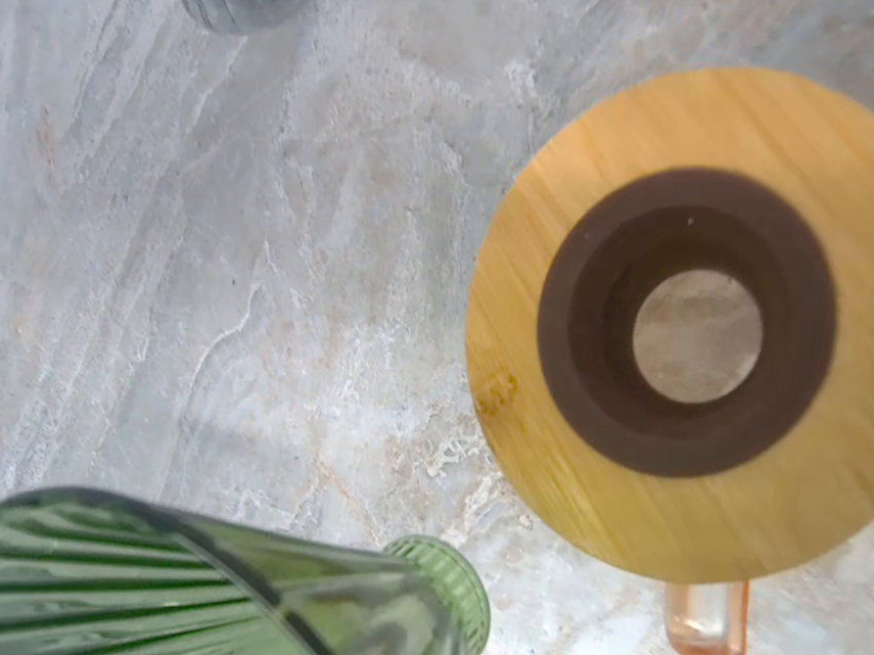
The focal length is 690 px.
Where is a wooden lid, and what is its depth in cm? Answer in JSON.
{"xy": [743, 173], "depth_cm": 13.7}
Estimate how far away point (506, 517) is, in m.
0.272
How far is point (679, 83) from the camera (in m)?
0.145
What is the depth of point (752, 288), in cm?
14.8
